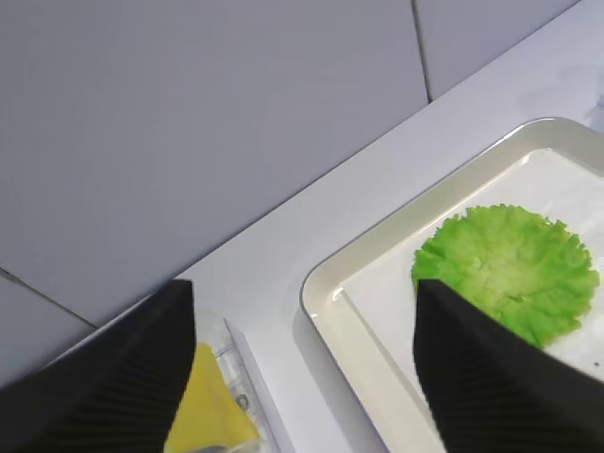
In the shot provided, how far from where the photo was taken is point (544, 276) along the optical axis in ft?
1.01

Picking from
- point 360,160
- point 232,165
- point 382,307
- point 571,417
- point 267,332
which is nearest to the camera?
point 571,417

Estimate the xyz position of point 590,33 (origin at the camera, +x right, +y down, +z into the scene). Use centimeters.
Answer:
(27.2, -16.2, 44.1)

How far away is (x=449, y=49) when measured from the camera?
43.3 centimetres

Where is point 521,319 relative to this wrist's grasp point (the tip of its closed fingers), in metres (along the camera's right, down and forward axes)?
(0.137, 0.045, 0.175)

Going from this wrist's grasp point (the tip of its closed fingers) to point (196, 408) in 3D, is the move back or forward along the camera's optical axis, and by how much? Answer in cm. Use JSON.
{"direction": "forward", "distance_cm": 16.2}

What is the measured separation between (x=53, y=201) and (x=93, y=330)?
0.16 metres

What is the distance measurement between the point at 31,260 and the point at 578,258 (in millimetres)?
402

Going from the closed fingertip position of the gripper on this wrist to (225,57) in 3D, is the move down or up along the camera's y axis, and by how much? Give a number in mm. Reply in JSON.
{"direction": "up", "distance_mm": 135}

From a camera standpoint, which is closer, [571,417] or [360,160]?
[571,417]

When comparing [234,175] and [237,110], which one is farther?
[234,175]

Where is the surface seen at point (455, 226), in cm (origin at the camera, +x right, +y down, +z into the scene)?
(11.7, 1.7, 35.7)

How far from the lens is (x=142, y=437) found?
0.09 m

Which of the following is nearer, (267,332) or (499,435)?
(499,435)

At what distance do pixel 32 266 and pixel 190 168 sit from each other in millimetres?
148

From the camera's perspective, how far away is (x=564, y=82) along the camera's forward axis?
1.363 ft

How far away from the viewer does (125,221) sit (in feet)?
1.27

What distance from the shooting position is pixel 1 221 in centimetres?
33.9

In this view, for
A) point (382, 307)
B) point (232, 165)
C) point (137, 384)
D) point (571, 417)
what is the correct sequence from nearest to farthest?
point (571, 417)
point (137, 384)
point (382, 307)
point (232, 165)

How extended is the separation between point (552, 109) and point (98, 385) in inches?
16.79

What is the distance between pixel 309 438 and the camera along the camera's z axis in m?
0.30

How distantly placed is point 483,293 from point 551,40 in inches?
11.34

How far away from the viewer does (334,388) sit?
0.32m

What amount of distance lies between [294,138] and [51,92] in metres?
0.19

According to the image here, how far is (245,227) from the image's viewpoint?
45.8 cm

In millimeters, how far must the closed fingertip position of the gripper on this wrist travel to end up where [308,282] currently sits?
235

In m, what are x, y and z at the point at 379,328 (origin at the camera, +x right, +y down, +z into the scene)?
(0.055, 0.089, 0.331)
